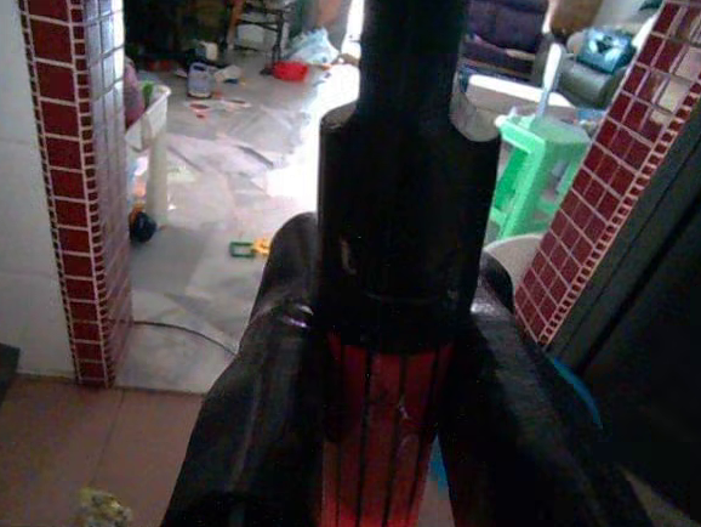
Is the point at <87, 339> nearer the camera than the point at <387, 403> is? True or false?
False.

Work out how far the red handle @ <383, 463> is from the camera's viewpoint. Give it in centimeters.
About 8.1 centimeters.

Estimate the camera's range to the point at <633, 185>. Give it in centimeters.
About 86.8 centimeters.

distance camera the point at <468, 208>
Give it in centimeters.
About 6.1 centimeters.

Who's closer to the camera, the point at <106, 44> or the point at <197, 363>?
The point at <106, 44>.

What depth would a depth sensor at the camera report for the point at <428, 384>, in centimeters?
About 7.2 centimeters.

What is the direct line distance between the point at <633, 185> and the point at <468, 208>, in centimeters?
About 95.0 centimeters.

